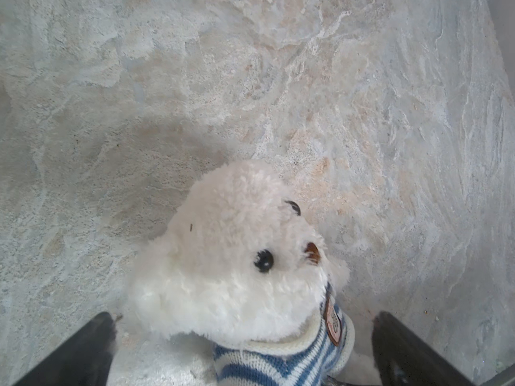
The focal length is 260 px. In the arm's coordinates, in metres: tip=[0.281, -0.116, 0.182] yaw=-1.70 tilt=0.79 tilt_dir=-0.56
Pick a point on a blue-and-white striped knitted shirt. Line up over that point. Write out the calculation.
Blue-and-white striped knitted shirt: at (251, 373)
Going straight down, the gripper lands at: (200, 298)
Offset right in the image ~ 0.039 m
Offset up in the image ~ -0.046 m
Image right, in the arm's axes = (cos(yaw), sin(yaw)) = (cos(-1.70), sin(-1.70)) = (-0.129, -0.992)
Image up, in the arm's axes = (-sin(yaw), cos(yaw)) = (0.992, -0.129)
Move = offset right * image right + offset up * image up = 0.039 * (-0.129, -0.992) + (-0.046) * (0.992, -0.129) = (-0.051, -0.033) m
New position = tip + move = (0.281, -0.116) + (-0.051, -0.033) = (0.230, -0.149) m
Length of the move = sqrt((-0.051)**2 + (-0.033)**2) = 0.061 m
Already lined up (within 0.02 m)? 0.061 >= 0.02, so no
